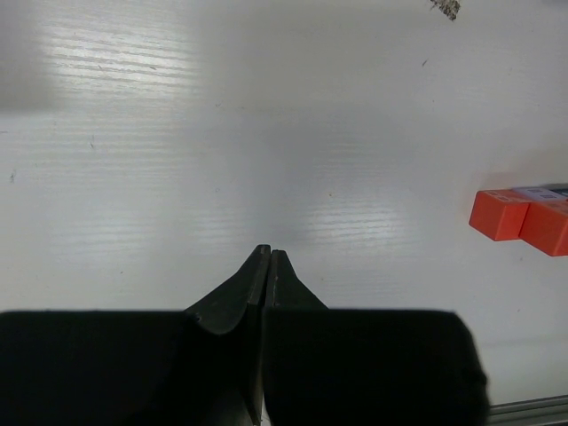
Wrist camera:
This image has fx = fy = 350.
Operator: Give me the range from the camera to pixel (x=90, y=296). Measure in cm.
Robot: 24.4
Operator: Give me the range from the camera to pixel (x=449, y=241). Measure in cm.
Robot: 28.6
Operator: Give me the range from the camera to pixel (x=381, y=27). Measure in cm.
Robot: 20.9
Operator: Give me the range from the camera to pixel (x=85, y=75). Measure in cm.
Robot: 19.0
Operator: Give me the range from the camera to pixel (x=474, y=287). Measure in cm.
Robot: 31.2
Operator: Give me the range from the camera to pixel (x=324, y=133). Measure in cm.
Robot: 22.9
